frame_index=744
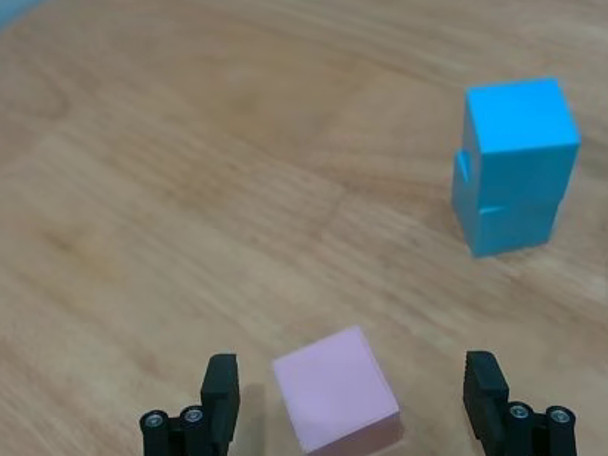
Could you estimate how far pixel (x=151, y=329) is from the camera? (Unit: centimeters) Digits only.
23.1

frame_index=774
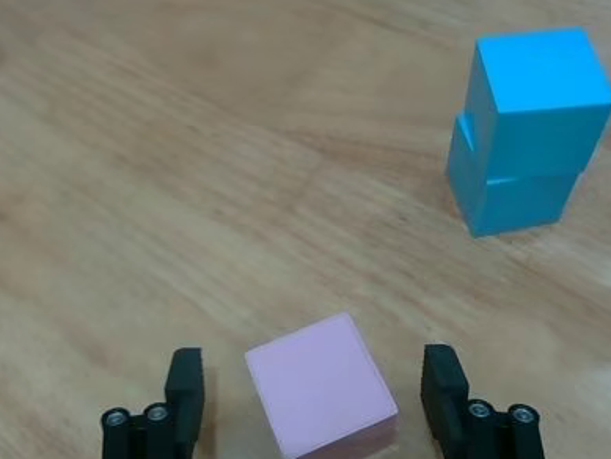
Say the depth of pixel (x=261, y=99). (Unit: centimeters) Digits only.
25.7

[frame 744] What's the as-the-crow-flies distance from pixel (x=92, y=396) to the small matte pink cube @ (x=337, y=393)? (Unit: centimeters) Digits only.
10.1

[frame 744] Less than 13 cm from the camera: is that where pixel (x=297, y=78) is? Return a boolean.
False

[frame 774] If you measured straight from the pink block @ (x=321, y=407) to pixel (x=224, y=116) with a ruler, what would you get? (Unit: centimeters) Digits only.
13.9

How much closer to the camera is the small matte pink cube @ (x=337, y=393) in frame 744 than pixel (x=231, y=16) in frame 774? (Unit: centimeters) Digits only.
11.6

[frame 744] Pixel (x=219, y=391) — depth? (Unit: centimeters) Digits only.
15.2

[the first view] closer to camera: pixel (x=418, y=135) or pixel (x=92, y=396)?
pixel (x=92, y=396)

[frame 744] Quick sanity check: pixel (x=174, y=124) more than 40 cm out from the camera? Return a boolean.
False

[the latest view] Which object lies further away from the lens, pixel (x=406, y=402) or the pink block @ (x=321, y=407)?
pixel (x=406, y=402)

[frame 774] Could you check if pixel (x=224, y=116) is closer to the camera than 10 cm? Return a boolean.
False

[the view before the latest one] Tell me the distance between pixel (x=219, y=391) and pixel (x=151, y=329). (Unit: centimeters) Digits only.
8.8

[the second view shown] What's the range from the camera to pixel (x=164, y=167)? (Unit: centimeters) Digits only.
24.1

